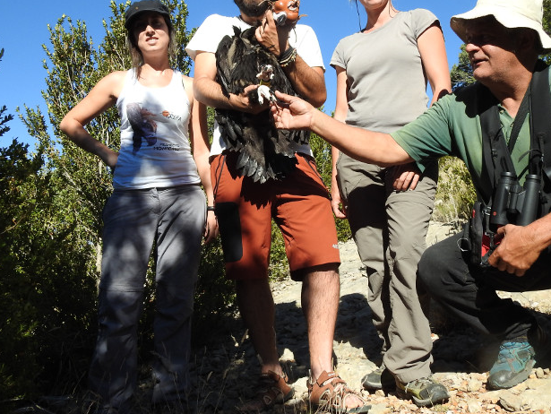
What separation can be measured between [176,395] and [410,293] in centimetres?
139

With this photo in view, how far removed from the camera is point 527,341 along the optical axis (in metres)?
3.07

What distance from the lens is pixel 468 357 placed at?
3.53 m

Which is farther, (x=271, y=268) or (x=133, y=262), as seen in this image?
(x=271, y=268)

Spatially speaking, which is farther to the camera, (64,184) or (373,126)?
(64,184)

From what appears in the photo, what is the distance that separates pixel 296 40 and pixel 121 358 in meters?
2.01

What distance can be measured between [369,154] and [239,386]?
1838 mm

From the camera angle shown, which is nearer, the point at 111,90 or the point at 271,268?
the point at 111,90

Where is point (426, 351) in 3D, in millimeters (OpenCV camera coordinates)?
(802, 765, 3032)

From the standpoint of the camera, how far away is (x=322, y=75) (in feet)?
10.5

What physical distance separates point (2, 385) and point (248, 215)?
4.96ft

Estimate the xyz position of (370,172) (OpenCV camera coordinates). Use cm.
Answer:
(57, -21, 343)

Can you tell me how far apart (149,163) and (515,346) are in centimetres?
226

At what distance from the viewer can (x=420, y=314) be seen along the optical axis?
10.1ft

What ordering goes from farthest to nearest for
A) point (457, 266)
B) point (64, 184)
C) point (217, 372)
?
point (64, 184) > point (217, 372) > point (457, 266)

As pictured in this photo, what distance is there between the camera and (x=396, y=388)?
3285 millimetres

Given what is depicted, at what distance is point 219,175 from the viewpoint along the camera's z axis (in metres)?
3.29

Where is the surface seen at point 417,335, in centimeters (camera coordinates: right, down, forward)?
(76, 68, 305)

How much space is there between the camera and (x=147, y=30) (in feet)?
11.5

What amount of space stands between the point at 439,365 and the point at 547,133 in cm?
156

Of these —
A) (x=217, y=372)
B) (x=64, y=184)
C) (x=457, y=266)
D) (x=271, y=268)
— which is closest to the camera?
(x=457, y=266)

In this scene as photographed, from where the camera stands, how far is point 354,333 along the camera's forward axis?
439 centimetres

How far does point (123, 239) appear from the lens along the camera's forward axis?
3195 millimetres
